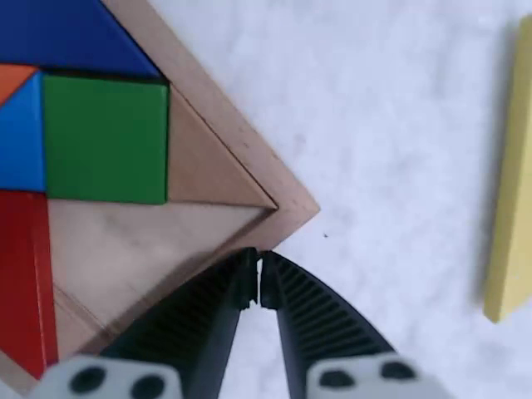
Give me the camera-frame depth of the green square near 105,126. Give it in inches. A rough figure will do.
Approximately 5 in
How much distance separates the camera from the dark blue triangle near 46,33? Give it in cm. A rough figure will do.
Approximately 11 cm
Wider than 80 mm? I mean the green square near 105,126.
No
